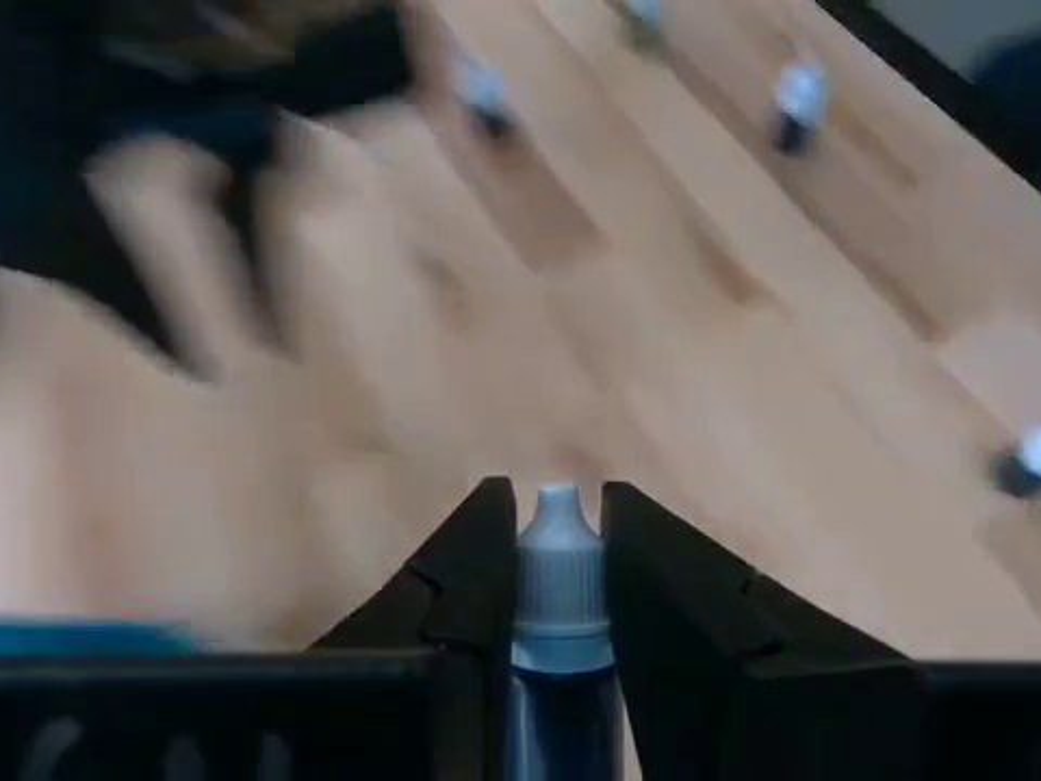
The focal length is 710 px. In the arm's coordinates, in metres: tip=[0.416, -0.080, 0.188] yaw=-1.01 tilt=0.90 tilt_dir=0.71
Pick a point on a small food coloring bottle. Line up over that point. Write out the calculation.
Small food coloring bottle: at (551, 597)
Where the gripper would land: (573, 519)
Gap right in the picture ≈ -0.002 m
Gap up in the picture ≈ -0.015 m
Picture right, in the arm's axes = (cos(yaw), sin(yaw)) = (cos(-1.01), sin(-1.01)) = (0.532, -0.847)
Picture up, in the arm's axes = (-sin(yaw), cos(yaw)) = (0.847, 0.532)
Move = gap right × picture right + gap up × picture up = -0.002 × (0.532, -0.847) + (-0.015) × (0.847, 0.532) = (-0.014, -0.006) m
Goal = tip + move = (0.416, -0.080) + (-0.014, -0.006) = (0.402, -0.086) m
Length of the move = √((-0.014)² + (-0.006)²) = 0.015 m
Already lined up (within 0.02 m)? 0.015 < 0.02, so yes
